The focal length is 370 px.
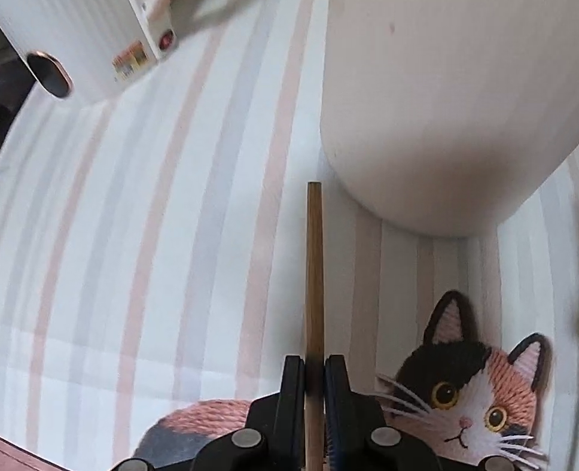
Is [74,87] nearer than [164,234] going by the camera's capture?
No

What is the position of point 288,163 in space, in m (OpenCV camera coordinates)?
(-0.001, -0.050, 0.253)

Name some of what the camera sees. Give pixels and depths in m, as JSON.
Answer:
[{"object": "cream ribbed utensil holder", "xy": [458, 43], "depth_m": 0.101}]

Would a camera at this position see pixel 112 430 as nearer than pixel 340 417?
No

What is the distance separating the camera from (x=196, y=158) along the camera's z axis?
26.1cm

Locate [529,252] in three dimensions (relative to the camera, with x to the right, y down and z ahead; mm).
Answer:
(167, 8, 218)

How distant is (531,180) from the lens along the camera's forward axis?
156 mm

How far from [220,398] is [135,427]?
6.2 centimetres

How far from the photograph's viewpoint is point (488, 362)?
19.5 cm

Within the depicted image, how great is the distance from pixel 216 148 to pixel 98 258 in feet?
0.381

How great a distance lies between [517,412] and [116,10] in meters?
0.412

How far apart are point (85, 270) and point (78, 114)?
0.160m

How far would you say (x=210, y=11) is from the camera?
0.333 metres

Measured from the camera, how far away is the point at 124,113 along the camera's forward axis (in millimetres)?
286

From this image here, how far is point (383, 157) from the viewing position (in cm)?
17.8

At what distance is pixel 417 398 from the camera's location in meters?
0.191

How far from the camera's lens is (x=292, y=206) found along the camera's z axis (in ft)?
0.790

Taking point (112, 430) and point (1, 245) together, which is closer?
point (112, 430)
